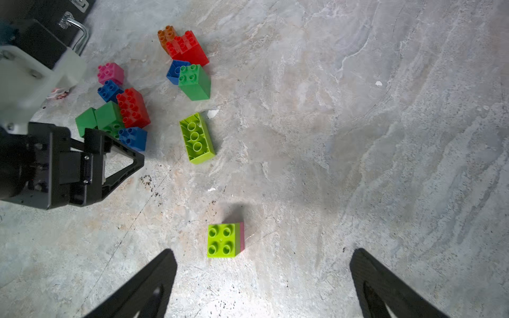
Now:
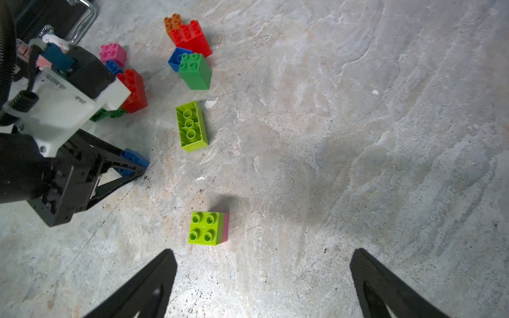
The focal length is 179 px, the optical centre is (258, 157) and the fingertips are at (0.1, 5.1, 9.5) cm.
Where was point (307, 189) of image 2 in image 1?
[319, 189]
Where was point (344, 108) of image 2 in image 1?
[349, 103]
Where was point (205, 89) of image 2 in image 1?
[206, 98]
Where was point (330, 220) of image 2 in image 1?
[345, 219]
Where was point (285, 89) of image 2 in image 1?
[287, 90]
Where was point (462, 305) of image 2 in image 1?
[488, 291]
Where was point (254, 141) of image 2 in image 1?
[260, 146]
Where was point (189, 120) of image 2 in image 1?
[194, 133]
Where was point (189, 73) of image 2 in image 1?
[189, 85]
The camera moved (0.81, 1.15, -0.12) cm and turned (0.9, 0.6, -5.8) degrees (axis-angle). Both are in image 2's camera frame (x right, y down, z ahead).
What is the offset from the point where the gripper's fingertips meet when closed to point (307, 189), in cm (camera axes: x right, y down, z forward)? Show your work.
Match in image 1: (319, 189)
Lens distortion: small
With the camera's turn undone = (319, 189) rotated by (-0.9, -0.6, 5.8) degrees = (313, 198)
Shift in y = 198 - 189 = 9 px, too small to triangulate
Depth ≈ 23.3 cm
Right of the camera ≈ 6.2 cm
Down from the camera ≈ 3.9 cm
Offset = (right, down, depth) - fingertips = (6.2, 3.9, 23.3) - (0.1, 5.1, 9.5) = (6.1, -1.2, 13.8) cm
Between the fingers? no
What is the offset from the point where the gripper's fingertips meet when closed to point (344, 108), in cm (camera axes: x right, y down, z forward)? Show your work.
Match in image 1: (349, 103)
Lens distortion: small
With the camera's turn undone = (349, 103) rotated by (-0.9, -0.6, 5.8) degrees = (351, 116)
Shift in y = 116 - 108 = 8 px, too small to triangulate
Depth ≈ 26.0 cm
Right of the camera ≈ 12.4 cm
Down from the camera ≈ -6.6 cm
Offset = (right, down, depth) - fingertips = (12.4, -6.6, 26.0) - (0.1, 5.1, 9.5) = (12.3, -11.7, 16.5) cm
Between the fingers? no
